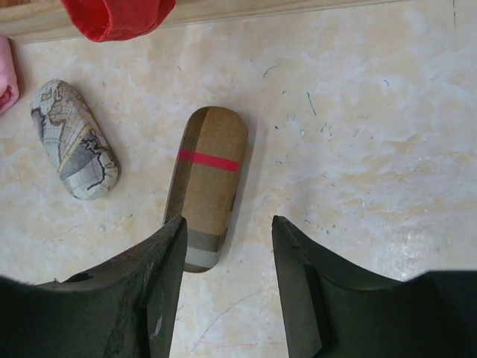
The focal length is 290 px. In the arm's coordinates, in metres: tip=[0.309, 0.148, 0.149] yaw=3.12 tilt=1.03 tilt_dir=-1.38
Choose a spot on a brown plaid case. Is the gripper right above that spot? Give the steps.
Brown plaid case: pixel (212, 148)
Where the gripper would land: (280, 219)
Offset right in the image ≈ -0.053 m
Offset up in the image ≈ 0.063 m
Image right, in the arm's axes = (cos(yaw), sin(yaw)) = (cos(3.12), sin(3.12)) = (-1.000, 0.022)
Image up, in the arm's axes = (-sin(yaw), cos(yaw)) = (-0.022, -1.000)
Move = offset right × image right + offset up × image up = -0.053 × (-1.000, 0.022) + 0.063 × (-0.022, -1.000) = (0.052, -0.064) m
New position = tip + move = (0.309, 0.148) + (0.052, -0.064) = (0.361, 0.084) m
Length of the move = √(0.052² + (-0.064)²) = 0.082 m
Lined up (within 0.02 m)? 0.082 ≥ 0.02, so no
